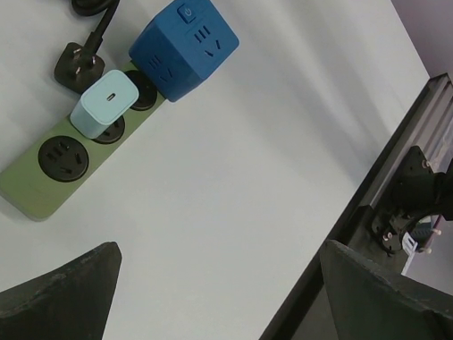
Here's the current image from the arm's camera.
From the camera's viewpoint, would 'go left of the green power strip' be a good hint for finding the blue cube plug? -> No.
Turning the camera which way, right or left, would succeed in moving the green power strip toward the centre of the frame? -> Left.
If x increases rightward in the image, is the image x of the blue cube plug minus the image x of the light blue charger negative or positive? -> Positive.
